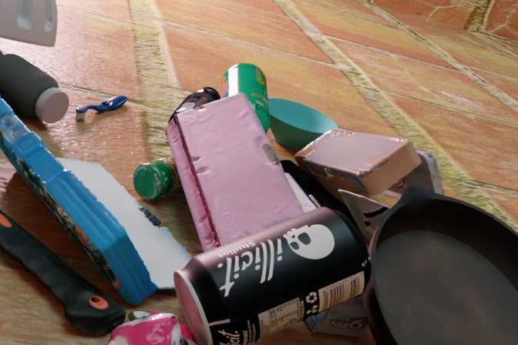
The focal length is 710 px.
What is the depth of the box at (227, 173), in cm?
72.3
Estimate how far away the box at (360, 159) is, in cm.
88.7
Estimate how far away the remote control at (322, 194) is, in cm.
90.7
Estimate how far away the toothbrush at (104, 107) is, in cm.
97.1
